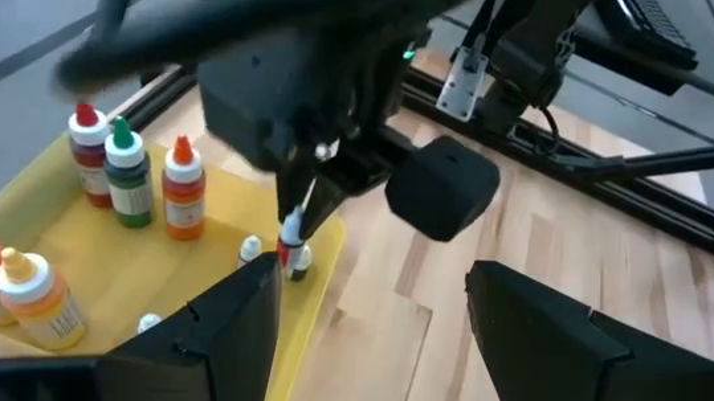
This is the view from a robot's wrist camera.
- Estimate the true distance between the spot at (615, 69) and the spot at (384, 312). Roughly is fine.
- 29 in
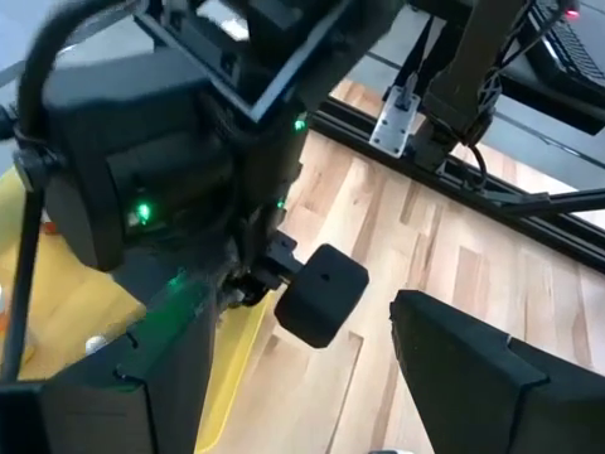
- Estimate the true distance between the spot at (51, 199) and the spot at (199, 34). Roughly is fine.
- 3 in
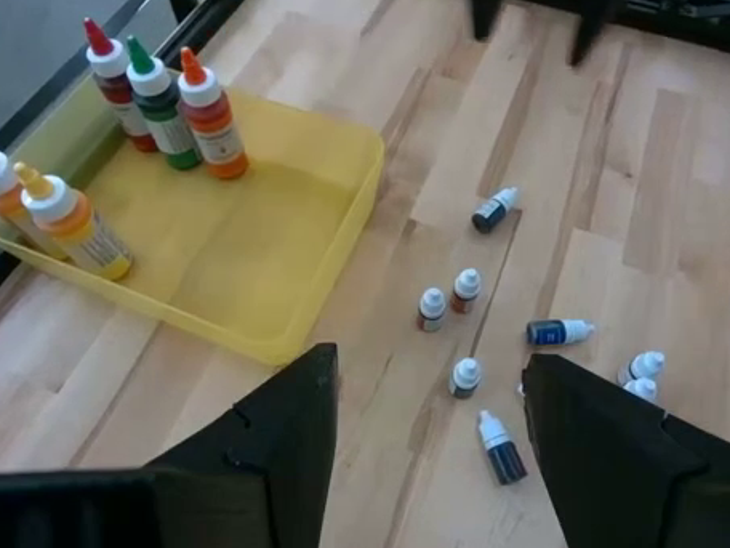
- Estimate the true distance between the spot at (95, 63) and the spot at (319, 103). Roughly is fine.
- 7 in
